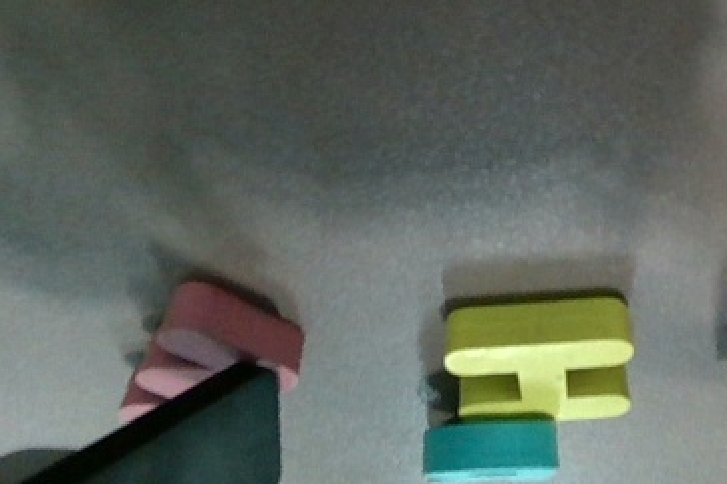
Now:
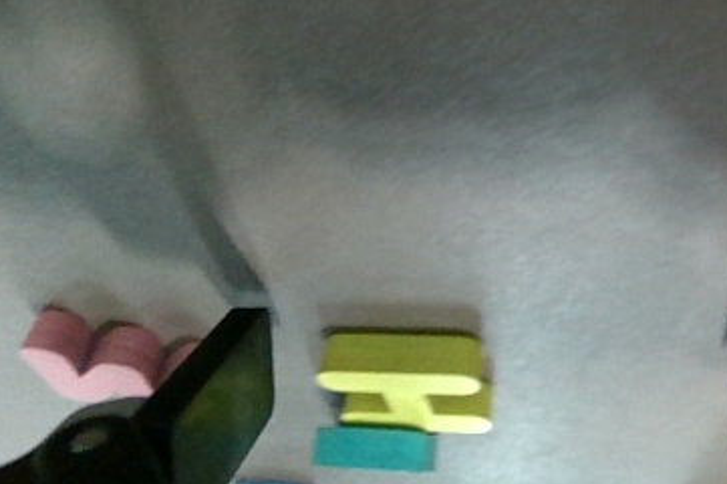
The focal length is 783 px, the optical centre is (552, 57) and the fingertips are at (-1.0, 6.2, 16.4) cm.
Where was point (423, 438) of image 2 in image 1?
[554, 429]
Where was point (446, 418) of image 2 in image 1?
[581, 401]
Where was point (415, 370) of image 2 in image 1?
[558, 339]
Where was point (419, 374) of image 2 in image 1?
[563, 343]
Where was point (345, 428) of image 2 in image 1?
[463, 424]
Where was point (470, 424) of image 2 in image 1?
[607, 407]
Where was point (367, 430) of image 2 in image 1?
[489, 424]
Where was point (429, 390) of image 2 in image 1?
[572, 363]
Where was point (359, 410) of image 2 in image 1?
[481, 400]
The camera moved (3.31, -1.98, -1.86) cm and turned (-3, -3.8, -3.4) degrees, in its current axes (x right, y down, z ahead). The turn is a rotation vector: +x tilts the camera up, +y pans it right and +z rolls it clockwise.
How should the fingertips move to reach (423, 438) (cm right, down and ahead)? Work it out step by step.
Same point in image 1: (554, 429)
Lens distortion: small
Corrected for the turn = (554, 429) rotated by (3, 3.8, 3.4) degrees = (585, 381)
Parallax in x = 585 − 423 = 162 px
Pixels from centre = 585 − 552 = 33 px
Depth = (focal length × move right − pixels from centre × move ahead) / parallax = (783 × 3.31 − 33 × (-1.86)) / 162 = (2591.73 − (-61.38)) / 162 = 2653.11 / 162 = 16.4 cm
Right of the camera = (x − centre x) × depth / focal length = (423 − 552) × 16.4 / 783 = -2.7 cm
Down from the camera = (y − centre y) × depth / focal length = (438 − 57) × 16.4 / 783 = 8.0 cm
Offset = (right, down, depth) − fingertips = (-2.7, 8.0, 16.4) − (-1.0, 6.2, 16.4) = (-1.7, 1.8, 0.0) cm
Between the fingers? maybe
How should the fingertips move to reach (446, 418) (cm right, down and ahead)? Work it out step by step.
Same point in image 1: (581, 401)
Lens distortion: small
Corrected for the turn = (581, 401) rotated by (3, 3.8, 3.4) degrees = (613, 357)
Parallax in x = 613 − 446 = 167 px
Pixels from centre = 613 − 552 = 61 px
Depth = (focal length × move right − pixels from centre × move ahead) / parallax = (783 × 3.31 − 61 × (-1.86)) / 167 = (2591.73 − (-113.46)) / 167 = 2705.19 / 167 = 16.2 cm
Right of the camera = (x − centre x) × depth / focal length = (446 − 552) × 16.2 / 783 = -2.2 cm
Down from the camera = (y − centre y) × depth / focal length = (418 − 57) × 16.2 / 783 = 7.5 cm
Offset = (right, down, depth) − fingertips = (-2.2, 7.5, 16.2) − (-1.0, 6.2, 16.4) = (-1.2, 1.3, -0.2) cm
Between the fingers? maybe
